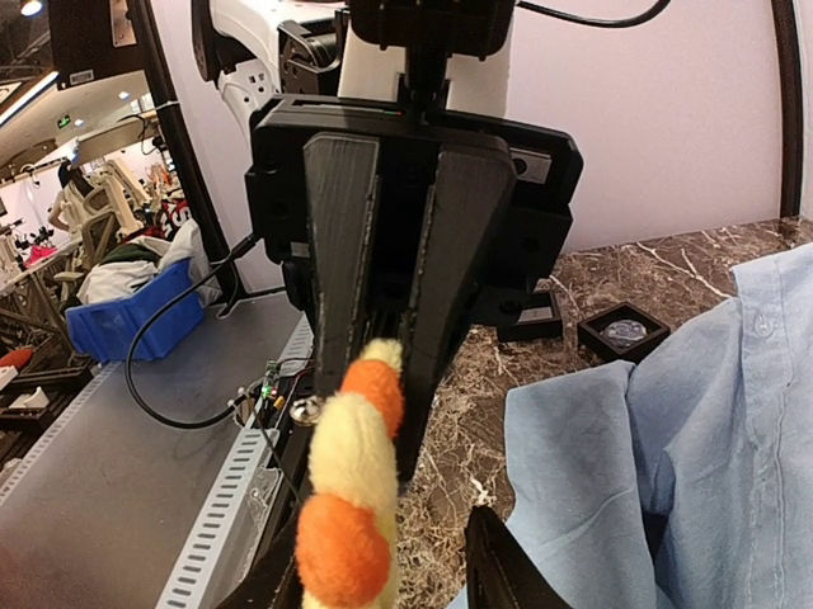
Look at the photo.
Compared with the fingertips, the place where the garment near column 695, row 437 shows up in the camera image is higher.
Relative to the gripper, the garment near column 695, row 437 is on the right.
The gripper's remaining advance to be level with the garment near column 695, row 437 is 6.3 cm.
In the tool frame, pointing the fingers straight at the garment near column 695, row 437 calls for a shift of 14.4 cm right and 4.3 cm down.
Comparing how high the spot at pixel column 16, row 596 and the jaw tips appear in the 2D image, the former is lower.
